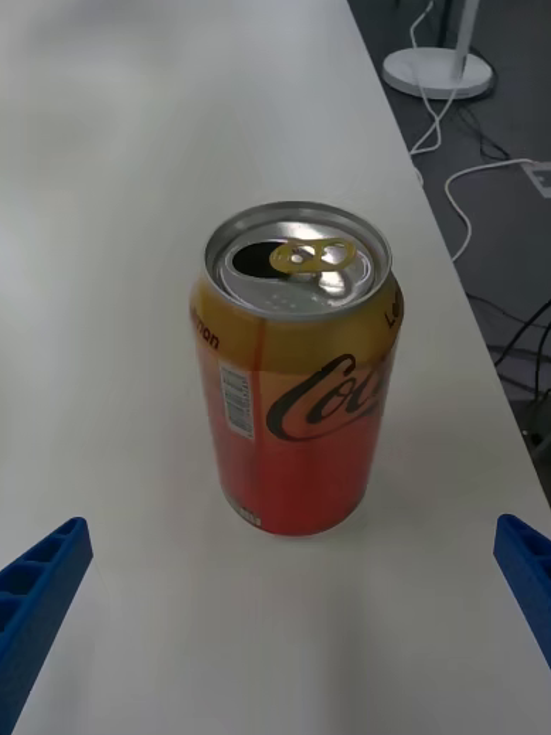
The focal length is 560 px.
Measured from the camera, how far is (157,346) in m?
0.315

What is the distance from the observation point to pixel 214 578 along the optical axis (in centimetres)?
22.6

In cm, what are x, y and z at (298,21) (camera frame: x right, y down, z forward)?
(2.8, -41.7, 67.0)

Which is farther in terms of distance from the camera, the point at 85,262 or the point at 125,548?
the point at 85,262

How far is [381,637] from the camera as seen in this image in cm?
20.9

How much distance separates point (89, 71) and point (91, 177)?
0.210 metres

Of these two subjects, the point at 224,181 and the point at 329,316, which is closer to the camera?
the point at 329,316

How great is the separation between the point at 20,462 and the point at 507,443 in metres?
0.234

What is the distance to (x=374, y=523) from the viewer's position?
0.790 ft

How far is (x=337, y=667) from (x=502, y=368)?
1.243 m

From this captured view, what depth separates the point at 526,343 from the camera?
1.375 meters

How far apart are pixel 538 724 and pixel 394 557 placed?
7.5 cm

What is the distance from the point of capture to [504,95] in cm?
229.9

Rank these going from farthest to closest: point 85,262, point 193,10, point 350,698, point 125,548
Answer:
point 193,10 > point 85,262 > point 125,548 > point 350,698

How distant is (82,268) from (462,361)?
242mm

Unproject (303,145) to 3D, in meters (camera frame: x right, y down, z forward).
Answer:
(0.024, -0.188, 0.471)

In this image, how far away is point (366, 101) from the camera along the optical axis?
20.81 inches

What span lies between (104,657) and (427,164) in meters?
2.022

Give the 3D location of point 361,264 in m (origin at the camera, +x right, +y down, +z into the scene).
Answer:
(0.025, -0.030, 0.160)

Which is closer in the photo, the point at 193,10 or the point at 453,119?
the point at 193,10

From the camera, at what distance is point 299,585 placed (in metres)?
0.223

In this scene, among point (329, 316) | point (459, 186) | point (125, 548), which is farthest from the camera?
point (459, 186)

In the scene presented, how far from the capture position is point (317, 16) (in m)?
0.681
